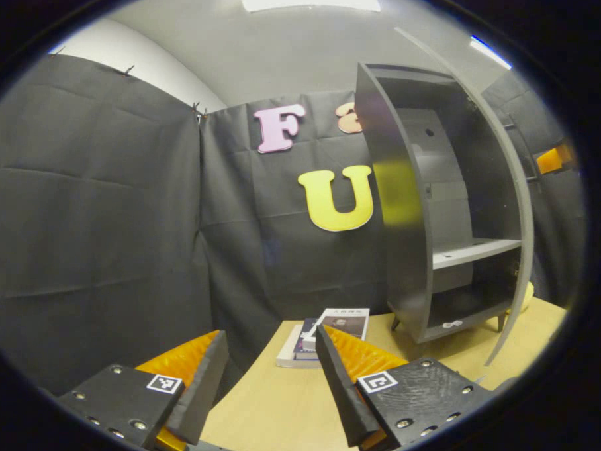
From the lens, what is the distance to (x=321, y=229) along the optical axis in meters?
0.967

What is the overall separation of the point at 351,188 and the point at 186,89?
1888 mm

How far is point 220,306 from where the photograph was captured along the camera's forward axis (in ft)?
3.171

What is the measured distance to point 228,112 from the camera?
1.091 m

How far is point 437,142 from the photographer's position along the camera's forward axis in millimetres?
701

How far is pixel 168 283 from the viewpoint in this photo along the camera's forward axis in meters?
0.680

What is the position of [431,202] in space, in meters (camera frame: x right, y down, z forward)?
(0.510, -0.100, 0.697)

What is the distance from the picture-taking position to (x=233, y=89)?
2101 mm

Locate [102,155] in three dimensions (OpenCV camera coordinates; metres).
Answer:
(-0.652, -0.279, 0.439)

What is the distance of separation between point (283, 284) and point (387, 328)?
0.538 metres

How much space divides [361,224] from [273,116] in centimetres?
83.4

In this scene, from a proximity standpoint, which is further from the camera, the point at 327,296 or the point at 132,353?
the point at 327,296

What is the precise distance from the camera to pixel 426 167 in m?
0.707

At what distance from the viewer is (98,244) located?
0.416 meters

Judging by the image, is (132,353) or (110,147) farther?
(110,147)

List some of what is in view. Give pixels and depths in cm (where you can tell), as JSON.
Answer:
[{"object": "table", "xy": [271, 411]}, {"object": "cabinet", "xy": [443, 219], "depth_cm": 68.5}, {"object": "shelf", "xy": [476, 251]}]

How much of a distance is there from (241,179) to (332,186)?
458 millimetres
